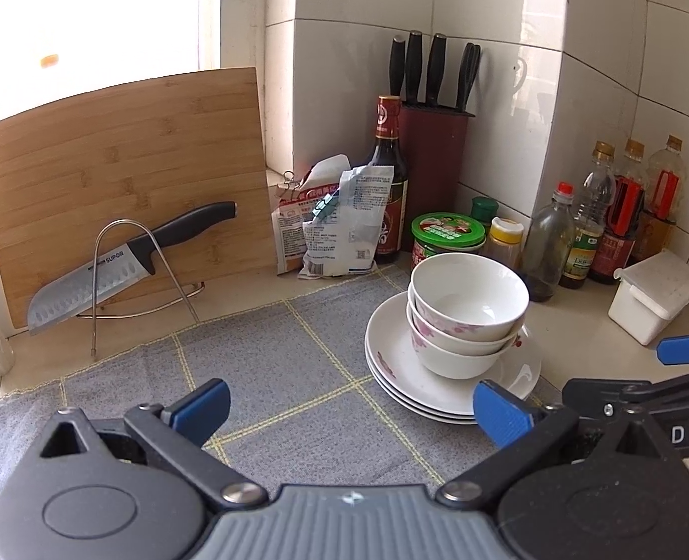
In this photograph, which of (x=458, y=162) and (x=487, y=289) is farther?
(x=458, y=162)

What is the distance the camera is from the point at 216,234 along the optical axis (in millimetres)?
412

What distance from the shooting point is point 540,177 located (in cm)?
45.7

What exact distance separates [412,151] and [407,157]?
11mm

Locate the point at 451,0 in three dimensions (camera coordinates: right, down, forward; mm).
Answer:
(171, -460, 470)

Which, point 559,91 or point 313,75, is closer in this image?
point 559,91

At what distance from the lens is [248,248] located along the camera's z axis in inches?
17.03

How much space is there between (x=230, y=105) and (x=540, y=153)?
0.405 meters

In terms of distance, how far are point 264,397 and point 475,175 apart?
45.7 cm

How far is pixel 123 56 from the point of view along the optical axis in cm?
45.3

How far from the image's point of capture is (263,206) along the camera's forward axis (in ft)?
1.417

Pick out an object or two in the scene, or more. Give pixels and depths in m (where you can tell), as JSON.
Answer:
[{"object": "wire rack", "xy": [95, 293]}, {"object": "bamboo cutting board", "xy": [125, 177], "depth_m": 0.356}, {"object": "grey checked cloth", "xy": [266, 358], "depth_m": 0.388}]

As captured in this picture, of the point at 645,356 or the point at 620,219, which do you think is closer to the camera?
the point at 645,356

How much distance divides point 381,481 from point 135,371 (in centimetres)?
27.7

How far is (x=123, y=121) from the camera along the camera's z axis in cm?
34.1

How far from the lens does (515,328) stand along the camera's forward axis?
29.3 centimetres

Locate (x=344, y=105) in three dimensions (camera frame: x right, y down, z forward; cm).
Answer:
(-0.1, -26.3, 52.2)

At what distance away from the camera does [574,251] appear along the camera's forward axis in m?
0.493
